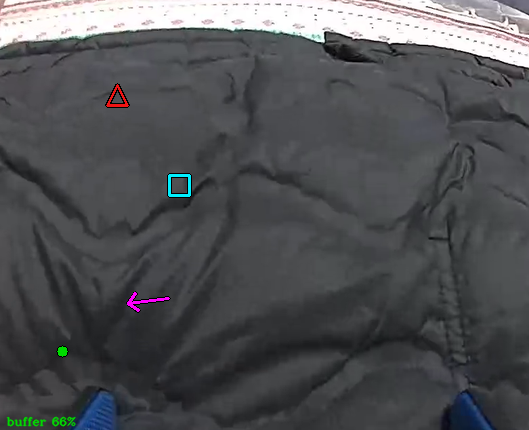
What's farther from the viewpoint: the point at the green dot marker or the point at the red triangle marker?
point at the red triangle marker

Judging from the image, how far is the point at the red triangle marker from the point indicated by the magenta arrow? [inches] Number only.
5.3

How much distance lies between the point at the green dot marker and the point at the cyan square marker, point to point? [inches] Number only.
3.2

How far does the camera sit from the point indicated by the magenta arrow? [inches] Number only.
5.2

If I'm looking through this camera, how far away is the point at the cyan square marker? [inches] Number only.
6.7

